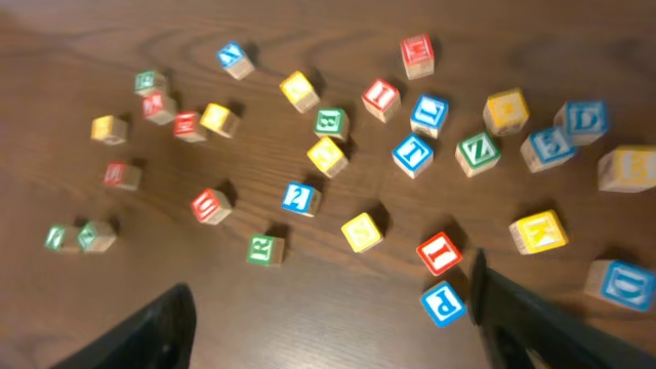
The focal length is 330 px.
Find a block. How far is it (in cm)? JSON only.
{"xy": [536, 231], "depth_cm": 29.0}
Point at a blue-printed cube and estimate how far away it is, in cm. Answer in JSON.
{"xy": [443, 303], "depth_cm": 29.7}
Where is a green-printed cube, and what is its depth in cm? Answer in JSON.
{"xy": [477, 150], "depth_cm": 31.8}
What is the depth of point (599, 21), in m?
0.34
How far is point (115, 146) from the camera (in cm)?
49.4
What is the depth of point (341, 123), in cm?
36.6
